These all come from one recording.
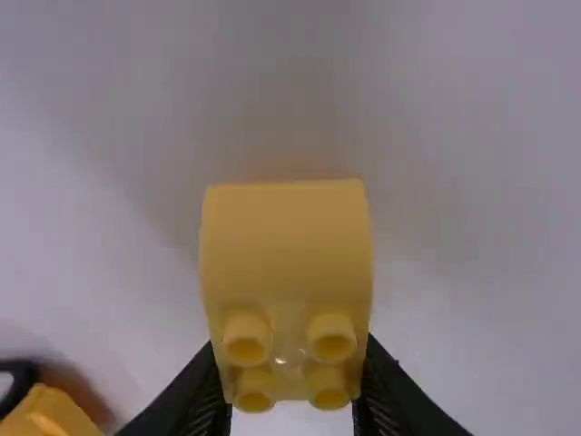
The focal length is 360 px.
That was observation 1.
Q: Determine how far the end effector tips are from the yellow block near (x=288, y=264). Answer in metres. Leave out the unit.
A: 0.041
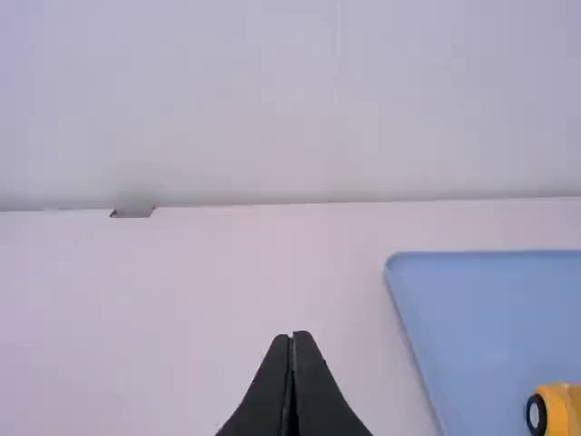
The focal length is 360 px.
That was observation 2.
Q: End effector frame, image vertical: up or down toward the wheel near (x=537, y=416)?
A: down
